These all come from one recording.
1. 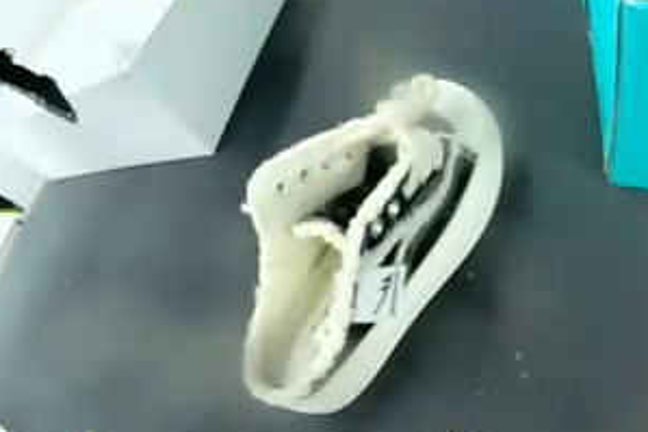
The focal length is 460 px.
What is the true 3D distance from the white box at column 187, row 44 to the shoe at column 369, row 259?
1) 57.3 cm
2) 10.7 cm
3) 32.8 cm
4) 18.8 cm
3
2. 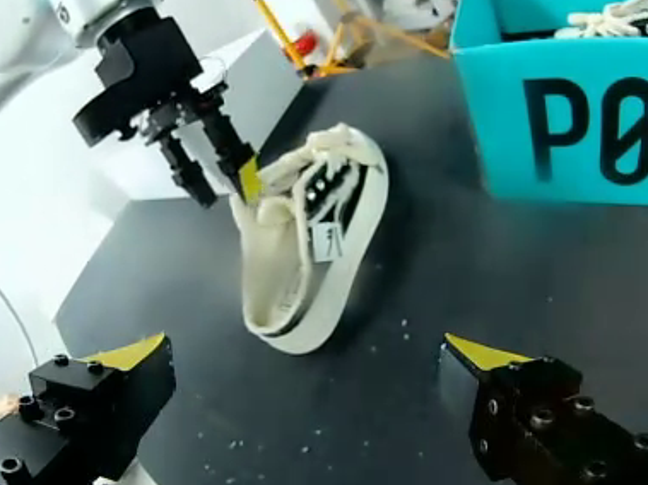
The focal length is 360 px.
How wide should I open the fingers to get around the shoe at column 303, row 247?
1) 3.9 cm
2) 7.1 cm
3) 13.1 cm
3
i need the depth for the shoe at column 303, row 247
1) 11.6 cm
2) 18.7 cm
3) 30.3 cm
3
